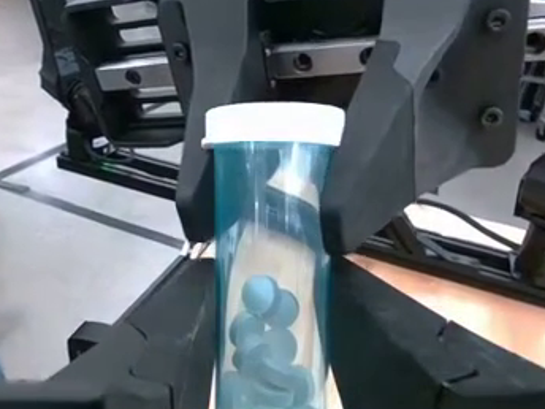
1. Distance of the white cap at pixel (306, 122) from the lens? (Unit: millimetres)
89 millimetres
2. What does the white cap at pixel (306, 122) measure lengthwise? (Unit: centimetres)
2.5 centimetres
